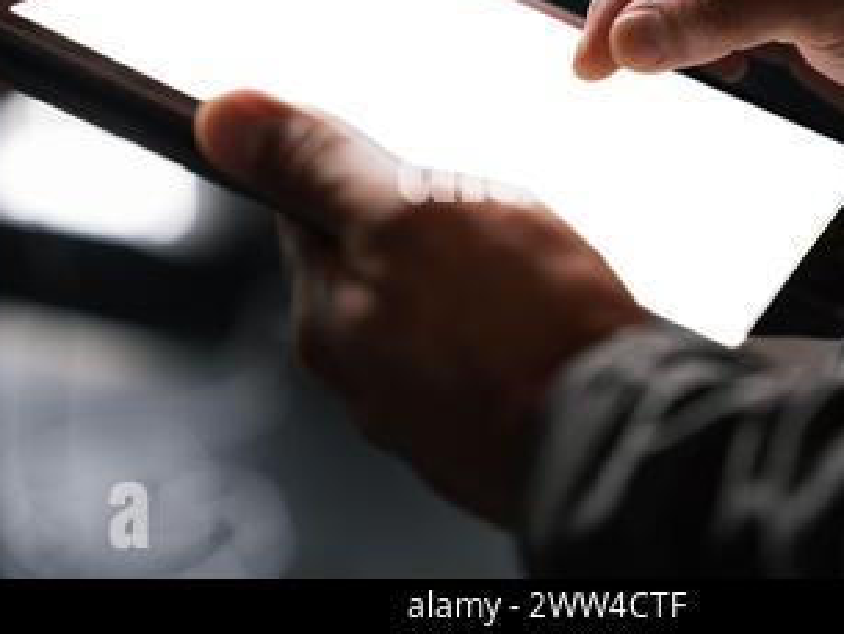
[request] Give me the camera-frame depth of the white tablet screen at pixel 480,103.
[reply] Roughly 62.0 cm.
